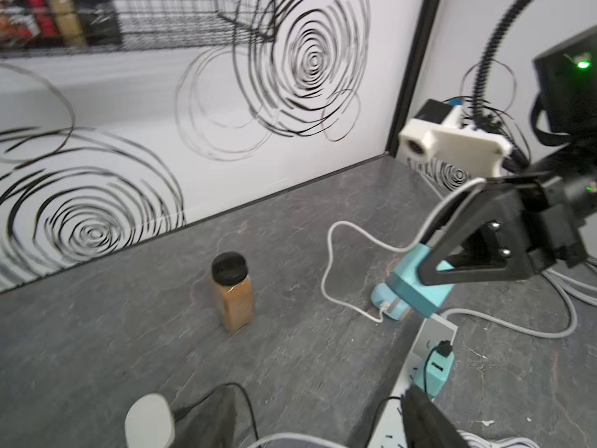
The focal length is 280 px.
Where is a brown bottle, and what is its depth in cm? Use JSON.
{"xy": [229, 267], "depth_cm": 34.5}
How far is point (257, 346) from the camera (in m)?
0.388
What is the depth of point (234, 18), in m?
0.453
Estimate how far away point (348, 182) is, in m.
0.710
